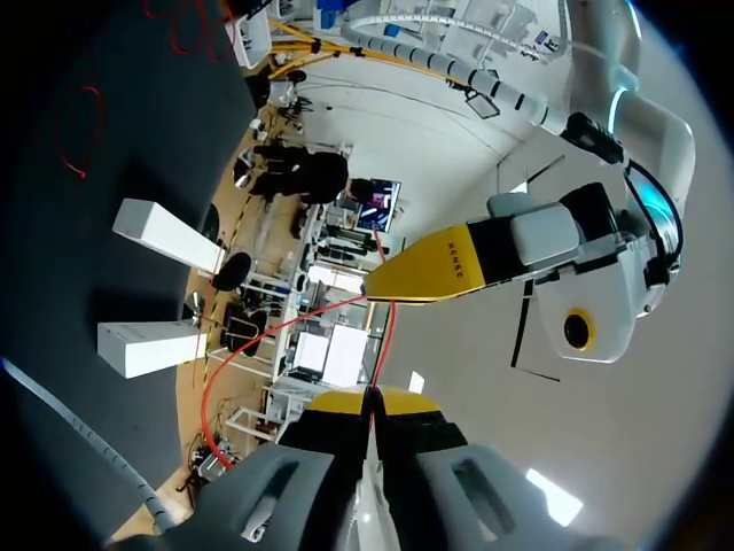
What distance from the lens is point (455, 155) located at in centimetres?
272.9

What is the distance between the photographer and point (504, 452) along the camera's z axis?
136.2cm

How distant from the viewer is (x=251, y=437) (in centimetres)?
336.9

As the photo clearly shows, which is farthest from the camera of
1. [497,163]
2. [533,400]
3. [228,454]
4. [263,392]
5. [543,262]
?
[263,392]

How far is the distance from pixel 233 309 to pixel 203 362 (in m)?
0.714

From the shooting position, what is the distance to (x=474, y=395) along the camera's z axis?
83.47 inches

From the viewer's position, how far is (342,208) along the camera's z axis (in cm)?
254.0

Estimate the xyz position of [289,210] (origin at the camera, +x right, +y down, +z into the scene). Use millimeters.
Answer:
(-1306, -1098, 3513)

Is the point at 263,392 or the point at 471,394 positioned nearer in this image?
the point at 471,394

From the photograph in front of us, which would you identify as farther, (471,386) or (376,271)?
(471,386)

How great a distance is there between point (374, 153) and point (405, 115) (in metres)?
0.942

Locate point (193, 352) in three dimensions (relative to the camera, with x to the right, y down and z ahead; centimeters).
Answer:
(-41.4, 16.6, 42.5)

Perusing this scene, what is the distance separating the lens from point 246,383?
2994 millimetres

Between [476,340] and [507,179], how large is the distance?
1914mm

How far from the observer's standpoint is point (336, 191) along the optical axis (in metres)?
1.732

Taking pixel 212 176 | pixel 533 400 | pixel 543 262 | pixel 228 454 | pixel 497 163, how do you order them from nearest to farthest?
pixel 543 262, pixel 212 176, pixel 533 400, pixel 228 454, pixel 497 163

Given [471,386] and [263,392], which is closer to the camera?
[471,386]

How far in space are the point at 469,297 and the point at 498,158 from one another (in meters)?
1.849

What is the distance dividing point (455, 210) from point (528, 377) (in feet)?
10.327

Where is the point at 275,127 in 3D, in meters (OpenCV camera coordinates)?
(-1.009, -1.585, 1.995)

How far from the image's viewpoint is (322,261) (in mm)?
6116

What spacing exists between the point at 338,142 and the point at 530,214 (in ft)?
11.575

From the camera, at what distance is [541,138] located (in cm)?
169.3
